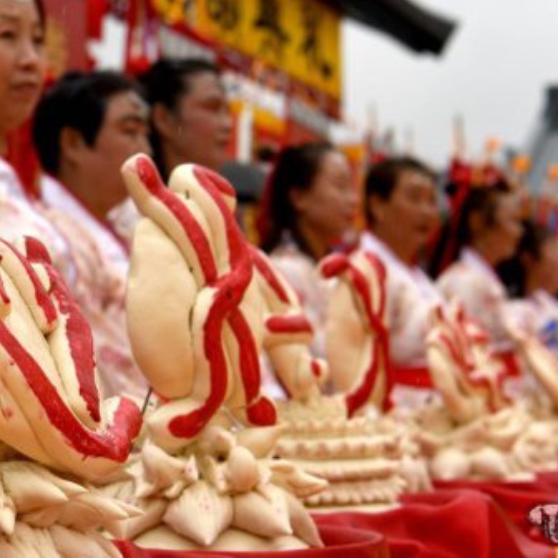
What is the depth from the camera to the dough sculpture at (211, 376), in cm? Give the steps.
Opposite edges: (206, 167), (209, 550)
Real size across the view ≈ 36.8 cm
Size in the image = √((209 - 206)² + (550 - 167)²) = 383 px
Focal length ≈ 1260 px
Distance from the camera = focal length · real size / size in the image = 1260 · 36.8 / 383 = 121.1 cm
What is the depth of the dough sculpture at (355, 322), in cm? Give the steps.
Opposite edges: (351, 251), (360, 414)
Real size across the view ≈ 23.6 cm
Size in the image = √((360 - 351)² + (414 - 251)²) = 163 px
Distance from the camera = focal length · real size / size in the image = 1260 · 23.6 / 163 = 182.4 cm
